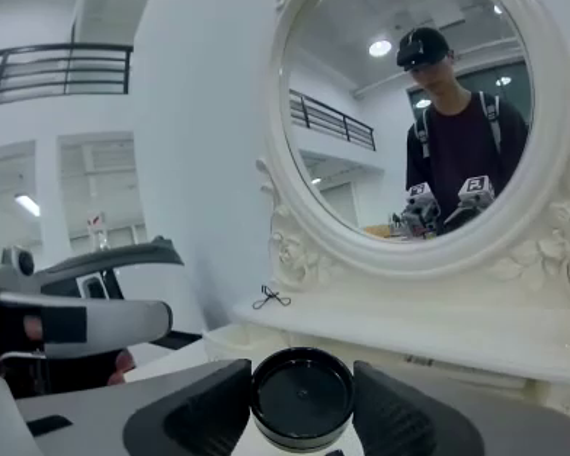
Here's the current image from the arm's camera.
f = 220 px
What's the depth of the jar near (303, 405) in this frame?
8 centimeters

Depth to the spot at pixel (243, 227), please.
69 centimeters

How far does the camera sit from the spot at pixel (134, 257)?
63 centimeters

Give me the depth of the spot at pixel (447, 371).
22 centimeters

Determine the distance from the jar near (303, 405) to the spot at pixel (463, 352).
21 centimeters

Please verify whether the lens is less than 37 centimeters from the spot at pixel (186, 135).
nope

Say how far the spot at pixel (186, 135) is from the spot at pixel (166, 190).
46 centimeters

Estimate how far from the lens the spot at pixel (330, 237) is.
40 centimeters

